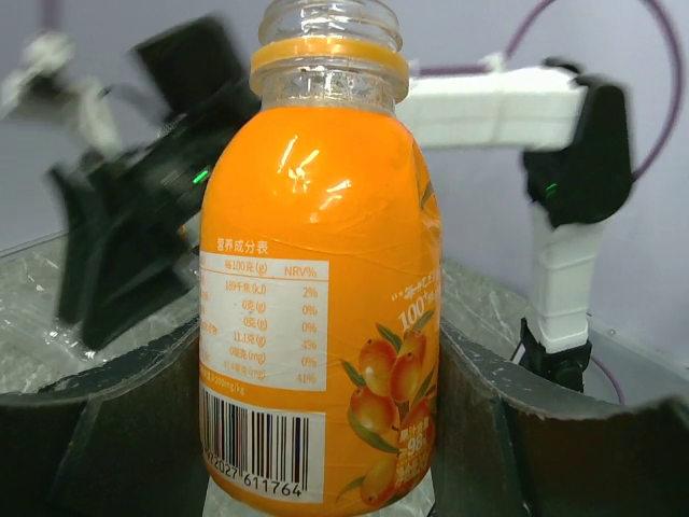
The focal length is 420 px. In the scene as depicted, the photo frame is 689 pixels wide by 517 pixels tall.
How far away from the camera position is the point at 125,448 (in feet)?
0.241

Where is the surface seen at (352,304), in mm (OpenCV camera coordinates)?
(2, 8, 83)

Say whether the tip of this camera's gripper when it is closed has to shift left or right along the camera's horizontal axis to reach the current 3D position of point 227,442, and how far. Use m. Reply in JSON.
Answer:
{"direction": "left", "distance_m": 0.019}

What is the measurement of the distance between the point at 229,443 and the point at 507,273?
2.845ft

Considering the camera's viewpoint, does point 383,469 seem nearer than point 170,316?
Yes

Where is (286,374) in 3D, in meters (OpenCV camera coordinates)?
(-0.011, 0.022, 0.084)

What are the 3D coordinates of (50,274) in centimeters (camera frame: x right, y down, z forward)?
(-45.7, 2.0, 65.0)

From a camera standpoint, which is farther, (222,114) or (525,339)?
(525,339)

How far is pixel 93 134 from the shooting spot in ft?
0.904

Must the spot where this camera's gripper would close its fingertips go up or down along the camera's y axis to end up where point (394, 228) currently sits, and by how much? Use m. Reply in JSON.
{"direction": "up", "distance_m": 0.024}

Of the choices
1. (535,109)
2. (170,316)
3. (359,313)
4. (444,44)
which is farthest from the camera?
(444,44)

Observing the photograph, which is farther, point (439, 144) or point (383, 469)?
point (439, 144)

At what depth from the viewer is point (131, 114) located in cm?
73.1

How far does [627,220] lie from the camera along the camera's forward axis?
707 millimetres

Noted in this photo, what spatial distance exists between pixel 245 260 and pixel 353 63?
49 millimetres

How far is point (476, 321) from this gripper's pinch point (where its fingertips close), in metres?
0.647

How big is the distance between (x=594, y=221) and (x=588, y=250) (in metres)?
0.053

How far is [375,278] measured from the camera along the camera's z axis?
8.4cm

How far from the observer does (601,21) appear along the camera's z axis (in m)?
0.618

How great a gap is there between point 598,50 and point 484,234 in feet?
1.203

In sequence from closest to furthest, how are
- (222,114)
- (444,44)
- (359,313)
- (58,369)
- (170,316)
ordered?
(359,313)
(222,114)
(58,369)
(170,316)
(444,44)

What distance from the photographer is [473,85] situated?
326 millimetres

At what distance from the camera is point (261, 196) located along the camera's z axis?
0.277 feet

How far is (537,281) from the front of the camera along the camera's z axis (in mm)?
480

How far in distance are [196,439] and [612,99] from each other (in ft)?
1.177

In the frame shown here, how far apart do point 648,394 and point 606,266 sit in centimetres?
22.3

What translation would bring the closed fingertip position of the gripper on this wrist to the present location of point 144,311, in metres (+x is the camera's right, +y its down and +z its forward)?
(-0.130, 0.017, 0.137)
